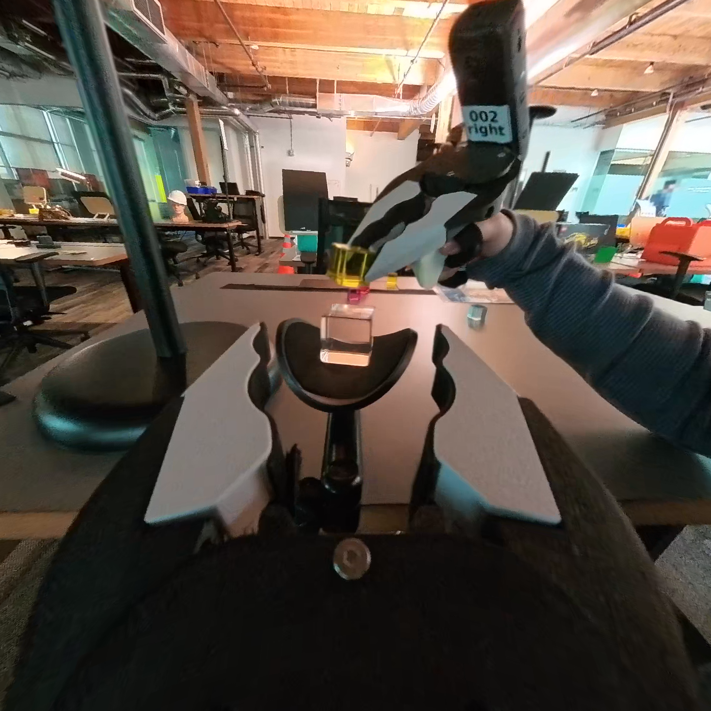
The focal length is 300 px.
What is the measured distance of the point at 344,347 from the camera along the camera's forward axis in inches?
9.07

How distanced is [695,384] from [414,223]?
266 millimetres

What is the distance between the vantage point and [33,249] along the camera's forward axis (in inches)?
82.49

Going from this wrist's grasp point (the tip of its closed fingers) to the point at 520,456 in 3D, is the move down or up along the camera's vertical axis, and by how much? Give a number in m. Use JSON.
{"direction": "down", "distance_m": 0.040}

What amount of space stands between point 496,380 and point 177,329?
1.121 ft

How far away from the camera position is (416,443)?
27.7cm

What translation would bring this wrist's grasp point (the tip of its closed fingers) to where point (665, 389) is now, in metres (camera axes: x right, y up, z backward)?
(0.263, -0.044, -0.101)

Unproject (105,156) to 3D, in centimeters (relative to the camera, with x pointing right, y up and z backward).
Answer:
(-20.9, 16.6, -24.9)

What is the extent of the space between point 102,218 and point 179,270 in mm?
1133

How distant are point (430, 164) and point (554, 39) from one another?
5055 millimetres

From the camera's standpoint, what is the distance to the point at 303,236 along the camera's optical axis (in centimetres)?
200.0

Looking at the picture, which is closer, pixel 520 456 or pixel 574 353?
pixel 520 456

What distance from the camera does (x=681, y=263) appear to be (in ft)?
6.302

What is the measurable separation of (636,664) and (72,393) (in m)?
0.381

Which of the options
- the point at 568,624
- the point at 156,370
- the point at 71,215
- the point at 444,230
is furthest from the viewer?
the point at 71,215

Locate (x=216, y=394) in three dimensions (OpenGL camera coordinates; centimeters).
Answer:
(-4.2, -1.2, -9.0)

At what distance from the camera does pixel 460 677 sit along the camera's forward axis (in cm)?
3.9

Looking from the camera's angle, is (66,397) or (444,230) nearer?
(444,230)

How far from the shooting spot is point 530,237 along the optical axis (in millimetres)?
268

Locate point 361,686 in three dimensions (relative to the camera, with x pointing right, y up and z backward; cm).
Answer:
(0.1, -4.2, -3.8)

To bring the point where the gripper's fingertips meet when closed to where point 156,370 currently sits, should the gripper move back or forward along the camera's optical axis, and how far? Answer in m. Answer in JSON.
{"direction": "forward", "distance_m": 0.161}

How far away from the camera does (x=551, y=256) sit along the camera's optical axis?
269mm

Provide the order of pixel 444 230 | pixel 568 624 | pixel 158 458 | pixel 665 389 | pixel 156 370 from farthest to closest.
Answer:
1. pixel 156 370
2. pixel 665 389
3. pixel 444 230
4. pixel 158 458
5. pixel 568 624

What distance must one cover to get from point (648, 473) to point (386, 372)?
24.6 cm

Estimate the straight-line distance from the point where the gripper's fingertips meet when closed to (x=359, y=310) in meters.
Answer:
0.083

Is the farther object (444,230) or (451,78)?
(451,78)

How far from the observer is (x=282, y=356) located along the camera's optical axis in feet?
0.691
